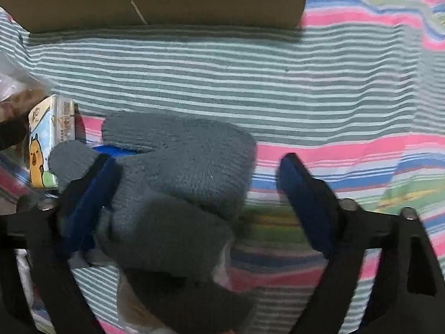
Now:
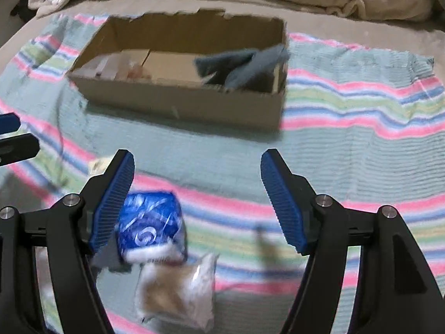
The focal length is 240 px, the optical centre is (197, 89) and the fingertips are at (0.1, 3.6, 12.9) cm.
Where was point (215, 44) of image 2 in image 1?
out of view
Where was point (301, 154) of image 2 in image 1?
[342, 62]
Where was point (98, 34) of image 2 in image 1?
out of view
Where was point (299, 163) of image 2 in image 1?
[340, 75]
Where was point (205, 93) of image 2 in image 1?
out of view
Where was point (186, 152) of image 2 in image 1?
[163, 72]
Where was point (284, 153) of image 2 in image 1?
[316, 61]
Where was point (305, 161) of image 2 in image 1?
[348, 71]
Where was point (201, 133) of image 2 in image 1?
[185, 38]
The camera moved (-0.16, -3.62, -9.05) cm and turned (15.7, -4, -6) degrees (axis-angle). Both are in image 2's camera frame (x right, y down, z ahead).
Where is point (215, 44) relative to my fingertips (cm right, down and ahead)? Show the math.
In image 1: out of view, so can't triangulate
Depth by eye ≈ 32.2 cm
Right of the camera ≈ 2.5 cm
Down from the camera ≈ -6.2 cm
From the fingertips = (right, down, depth) − fingertips = (2.5, -6.2, 32.2) − (0.1, 3.6, 12.9) = (2.4, -9.8, 19.3) cm
Would closing now pinch that exact spot? no
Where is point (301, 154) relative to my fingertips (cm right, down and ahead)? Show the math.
In image 1: (342, 62)
Lens distortion: large, but it mostly cancels out here
With the camera's turn undone = (342, 62) rotated by (-15.7, 4, 6) degrees = (367, 146)
Parallax in x = 367 − 301 = 66 px
Pixels from centre = 367 − 197 = 170 px
Depth = (focal length × move right − pixels from centre × move ahead) / parallax = (240 × (-0.16) − 170 × (-9.05)) / 66 = (-38.4 − (-1538.5)) / 66 = 1500.1 / 66 = 22.7 cm
Right of the camera ≈ 10.9 cm
Down from the camera ≈ 6.8 cm
From the fingertips = (right, down, depth) − fingertips = (10.9, 6.8, 22.7) − (0.1, 3.6, 12.9) = (10.8, 3.2, 9.8) cm
Would closing now pinch that exact spot? no
